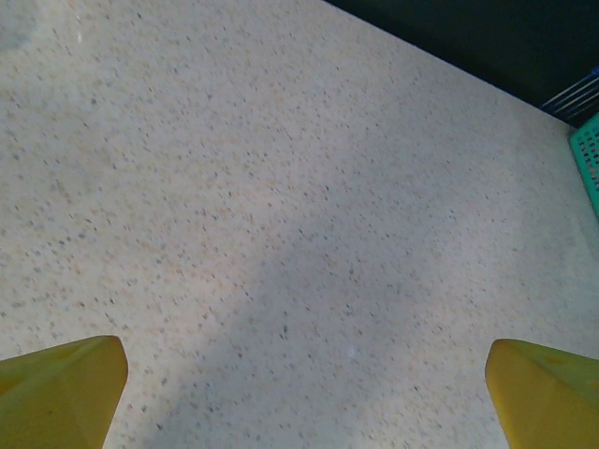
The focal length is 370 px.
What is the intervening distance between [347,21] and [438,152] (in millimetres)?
206

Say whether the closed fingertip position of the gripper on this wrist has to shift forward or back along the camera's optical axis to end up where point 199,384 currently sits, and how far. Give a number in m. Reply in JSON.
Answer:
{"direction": "forward", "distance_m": 0.155}

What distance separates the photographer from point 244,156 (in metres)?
0.326

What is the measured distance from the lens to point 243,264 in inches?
11.47

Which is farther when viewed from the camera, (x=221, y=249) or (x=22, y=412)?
(x=221, y=249)

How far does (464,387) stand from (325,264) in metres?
0.184

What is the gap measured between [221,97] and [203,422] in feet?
0.877

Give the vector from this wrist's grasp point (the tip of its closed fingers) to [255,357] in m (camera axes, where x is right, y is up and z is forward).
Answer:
(-0.034, -0.065, 0.177)

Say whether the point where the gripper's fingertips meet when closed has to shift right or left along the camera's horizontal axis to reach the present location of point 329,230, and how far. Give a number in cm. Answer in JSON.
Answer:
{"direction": "right", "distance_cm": 2.7}

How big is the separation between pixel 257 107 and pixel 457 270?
273mm

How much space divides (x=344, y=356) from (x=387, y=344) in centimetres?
4.6

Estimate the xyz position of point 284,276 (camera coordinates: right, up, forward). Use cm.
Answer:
(-1.2, -4.4, 30.4)

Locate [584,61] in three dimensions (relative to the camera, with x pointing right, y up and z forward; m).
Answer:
(0.442, 0.252, 0.559)

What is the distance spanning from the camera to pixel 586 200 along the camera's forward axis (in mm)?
588

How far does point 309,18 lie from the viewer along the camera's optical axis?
0.433 meters

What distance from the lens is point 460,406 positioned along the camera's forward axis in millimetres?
337

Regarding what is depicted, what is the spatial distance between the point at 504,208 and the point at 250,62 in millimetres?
369

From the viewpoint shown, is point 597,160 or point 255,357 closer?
point 255,357

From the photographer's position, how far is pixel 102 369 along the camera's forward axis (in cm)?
8.4

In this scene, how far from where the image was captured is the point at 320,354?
294 millimetres

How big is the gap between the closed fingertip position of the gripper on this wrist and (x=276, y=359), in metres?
0.197

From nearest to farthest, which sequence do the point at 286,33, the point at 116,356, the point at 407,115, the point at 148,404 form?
1. the point at 116,356
2. the point at 148,404
3. the point at 286,33
4. the point at 407,115

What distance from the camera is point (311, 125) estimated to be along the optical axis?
1.228 feet

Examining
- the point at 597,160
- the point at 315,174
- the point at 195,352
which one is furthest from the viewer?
the point at 597,160

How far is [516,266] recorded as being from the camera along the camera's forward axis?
44.7cm

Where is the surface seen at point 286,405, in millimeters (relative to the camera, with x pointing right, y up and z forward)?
(-9, -134, 268)
